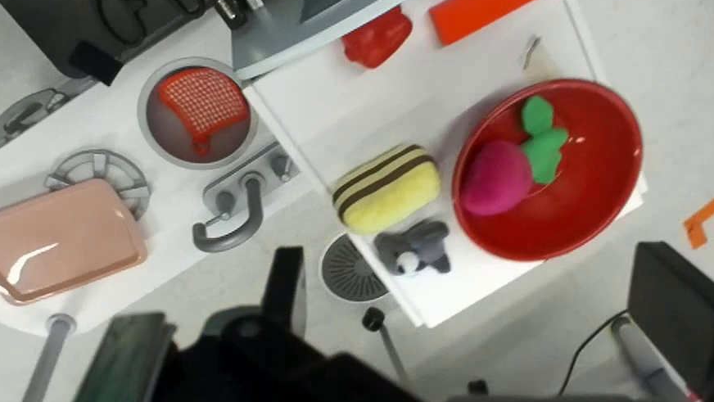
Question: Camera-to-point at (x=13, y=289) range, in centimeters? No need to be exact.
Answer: 86 cm

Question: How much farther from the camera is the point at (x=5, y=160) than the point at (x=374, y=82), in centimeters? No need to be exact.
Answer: 34 cm

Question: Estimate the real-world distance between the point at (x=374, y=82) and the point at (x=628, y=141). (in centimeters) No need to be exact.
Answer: 21 cm

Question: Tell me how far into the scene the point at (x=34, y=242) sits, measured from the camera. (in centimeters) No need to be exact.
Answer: 84 cm

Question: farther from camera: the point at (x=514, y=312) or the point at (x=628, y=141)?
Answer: The point at (x=514, y=312)

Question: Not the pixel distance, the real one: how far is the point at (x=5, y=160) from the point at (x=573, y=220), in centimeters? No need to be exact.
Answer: 72 cm

